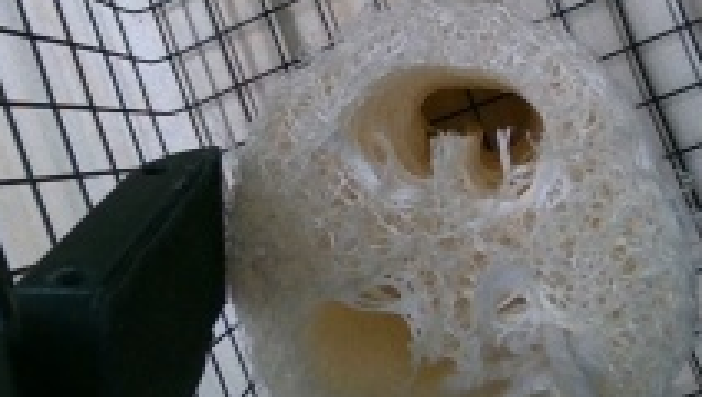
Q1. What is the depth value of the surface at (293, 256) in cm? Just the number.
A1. 9.2

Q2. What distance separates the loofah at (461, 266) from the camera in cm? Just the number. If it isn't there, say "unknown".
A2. 8.7

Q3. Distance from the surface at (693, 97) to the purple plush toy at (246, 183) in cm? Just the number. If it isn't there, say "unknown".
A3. unknown

